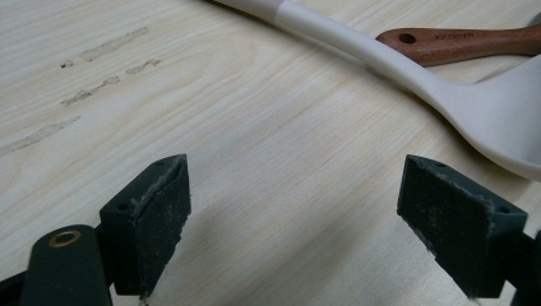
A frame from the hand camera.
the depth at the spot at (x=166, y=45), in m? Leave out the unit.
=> 0.157
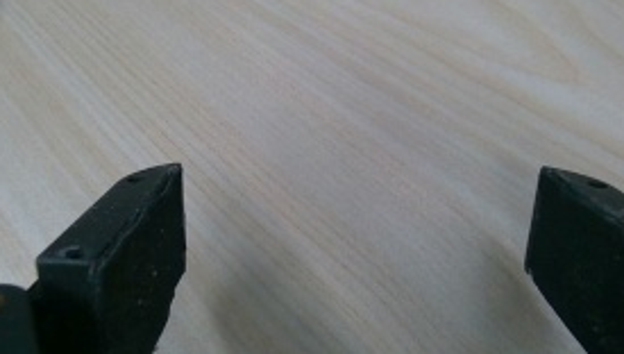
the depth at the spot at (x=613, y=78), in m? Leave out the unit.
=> 0.133
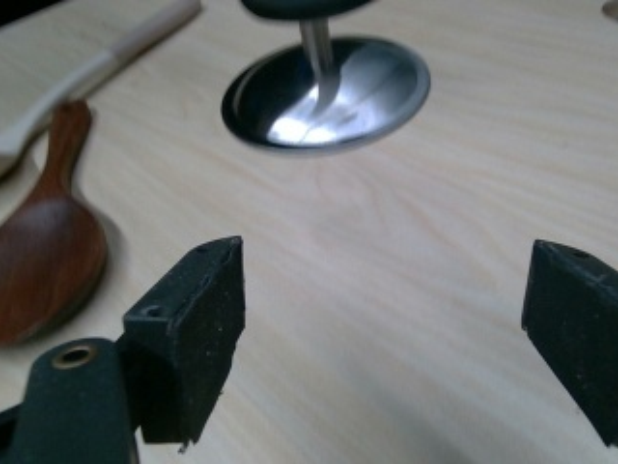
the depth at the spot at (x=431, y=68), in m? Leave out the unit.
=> 0.293
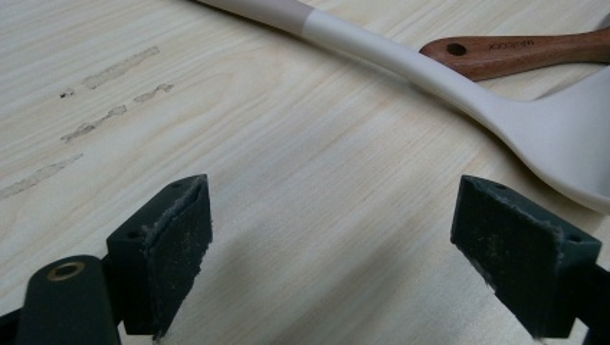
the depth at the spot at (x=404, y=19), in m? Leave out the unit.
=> 0.180
